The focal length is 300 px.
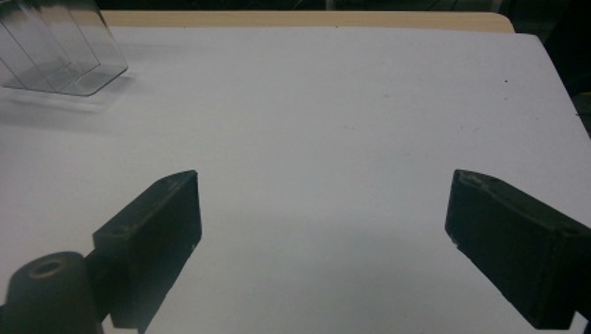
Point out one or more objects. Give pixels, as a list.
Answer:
- clear box (56, 48)

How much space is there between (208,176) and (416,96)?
0.181 metres

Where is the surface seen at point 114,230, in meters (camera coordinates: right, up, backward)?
(-0.038, -0.014, -0.064)

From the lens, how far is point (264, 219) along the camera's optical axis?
194 mm

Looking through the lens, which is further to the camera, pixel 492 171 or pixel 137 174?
pixel 137 174

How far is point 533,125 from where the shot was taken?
0.724 feet

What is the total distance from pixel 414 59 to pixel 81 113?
326 millimetres

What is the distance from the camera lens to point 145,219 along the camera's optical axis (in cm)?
6.8

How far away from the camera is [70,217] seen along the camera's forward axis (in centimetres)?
21.1

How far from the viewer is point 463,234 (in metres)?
0.089

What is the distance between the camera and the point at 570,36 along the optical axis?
0.936m

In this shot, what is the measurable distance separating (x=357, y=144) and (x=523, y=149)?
0.113 m

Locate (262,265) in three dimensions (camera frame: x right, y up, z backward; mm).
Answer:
(-19, -57, -174)

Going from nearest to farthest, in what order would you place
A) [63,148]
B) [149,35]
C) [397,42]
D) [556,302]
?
[556,302] < [63,148] < [397,42] < [149,35]

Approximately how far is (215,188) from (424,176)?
5.65 inches

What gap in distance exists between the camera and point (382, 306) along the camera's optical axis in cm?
15.3

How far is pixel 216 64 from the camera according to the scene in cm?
32.3

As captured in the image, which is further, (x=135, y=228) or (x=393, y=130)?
(x=393, y=130)
